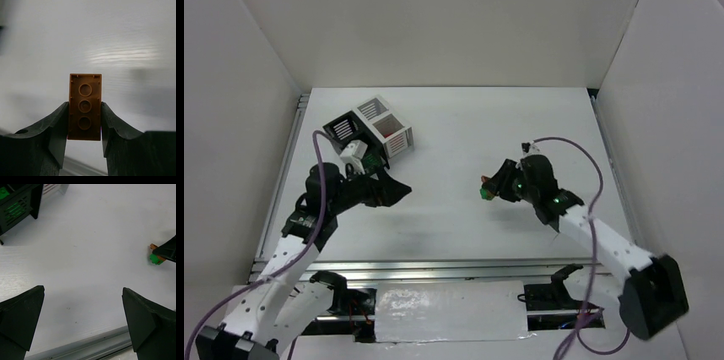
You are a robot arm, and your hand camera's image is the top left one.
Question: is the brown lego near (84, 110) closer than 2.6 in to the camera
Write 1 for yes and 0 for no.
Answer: 0

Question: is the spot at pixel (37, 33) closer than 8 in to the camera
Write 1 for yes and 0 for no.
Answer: 0

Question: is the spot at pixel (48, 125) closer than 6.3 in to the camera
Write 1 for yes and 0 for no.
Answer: 1

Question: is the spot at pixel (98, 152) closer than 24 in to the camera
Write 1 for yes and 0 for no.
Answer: 1

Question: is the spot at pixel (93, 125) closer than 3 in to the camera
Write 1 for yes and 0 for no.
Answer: 0

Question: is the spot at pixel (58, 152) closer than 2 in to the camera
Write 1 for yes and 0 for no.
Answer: 0

